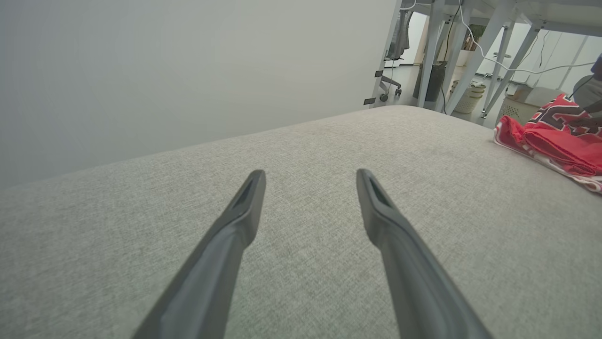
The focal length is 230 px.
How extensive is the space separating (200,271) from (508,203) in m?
0.26

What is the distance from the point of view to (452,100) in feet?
3.35

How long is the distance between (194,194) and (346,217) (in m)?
0.12

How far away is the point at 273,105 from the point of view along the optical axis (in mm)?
566

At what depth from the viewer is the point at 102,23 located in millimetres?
318

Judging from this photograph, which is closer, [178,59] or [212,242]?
[212,242]

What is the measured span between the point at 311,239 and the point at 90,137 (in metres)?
0.43

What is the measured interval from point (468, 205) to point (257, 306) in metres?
0.19

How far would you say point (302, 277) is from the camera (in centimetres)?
12.2

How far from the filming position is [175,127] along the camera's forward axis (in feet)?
1.47

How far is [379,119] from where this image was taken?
0.40m

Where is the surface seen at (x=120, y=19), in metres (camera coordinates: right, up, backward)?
(-0.269, 0.211, -0.327)

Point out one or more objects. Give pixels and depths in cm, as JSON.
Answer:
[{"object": "pale wall", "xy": [188, 66], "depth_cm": 41.4}]

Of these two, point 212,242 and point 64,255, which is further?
point 64,255

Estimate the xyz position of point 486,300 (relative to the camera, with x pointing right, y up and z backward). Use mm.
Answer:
(101, -76, -120)

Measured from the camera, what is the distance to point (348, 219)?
0.16m

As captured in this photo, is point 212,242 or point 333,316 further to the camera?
point 333,316

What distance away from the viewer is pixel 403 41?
171.9cm
